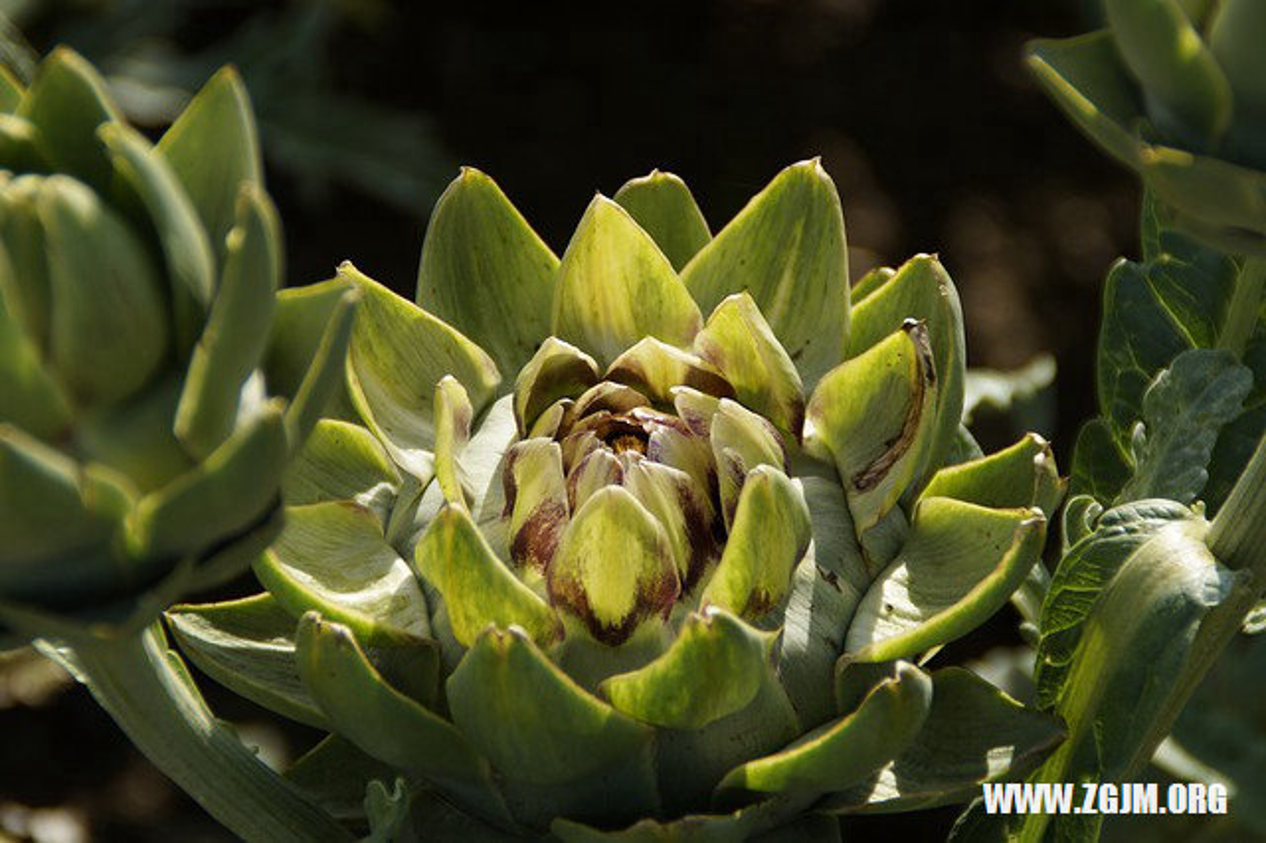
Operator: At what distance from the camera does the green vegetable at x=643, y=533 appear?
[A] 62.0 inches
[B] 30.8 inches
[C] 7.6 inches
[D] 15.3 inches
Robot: D
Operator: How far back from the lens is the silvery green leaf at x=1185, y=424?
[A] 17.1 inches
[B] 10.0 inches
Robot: A
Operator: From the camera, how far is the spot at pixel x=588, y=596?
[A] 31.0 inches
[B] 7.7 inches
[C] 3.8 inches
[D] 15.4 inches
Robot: D
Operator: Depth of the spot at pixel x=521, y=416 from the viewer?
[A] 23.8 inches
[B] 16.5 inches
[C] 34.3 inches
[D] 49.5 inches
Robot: B
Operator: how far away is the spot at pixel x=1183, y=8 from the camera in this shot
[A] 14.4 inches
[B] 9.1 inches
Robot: A
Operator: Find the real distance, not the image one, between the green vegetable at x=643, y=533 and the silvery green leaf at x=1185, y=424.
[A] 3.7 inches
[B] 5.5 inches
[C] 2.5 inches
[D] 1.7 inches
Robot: A
